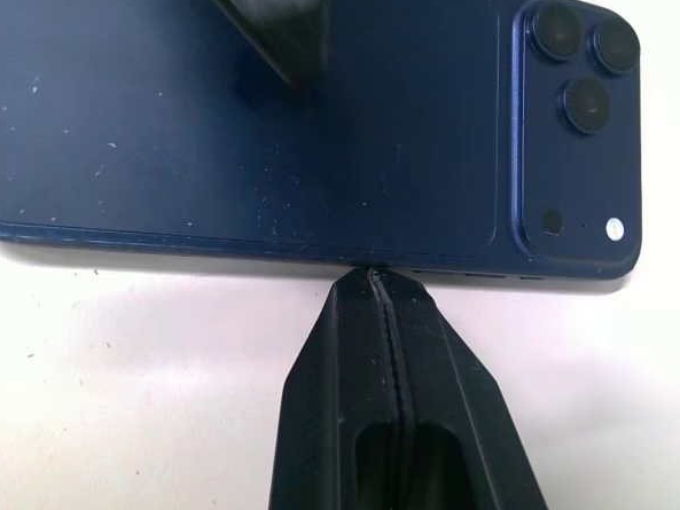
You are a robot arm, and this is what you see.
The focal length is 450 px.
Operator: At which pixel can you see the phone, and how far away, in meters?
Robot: (304, 122), 0.09 metres
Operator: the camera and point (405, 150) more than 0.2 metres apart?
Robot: No
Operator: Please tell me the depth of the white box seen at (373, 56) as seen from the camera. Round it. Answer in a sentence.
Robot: This image doesn't seem to have a white box in it.
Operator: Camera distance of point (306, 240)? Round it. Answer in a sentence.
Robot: The camera is separated from point (306, 240) by 0.09 metres.
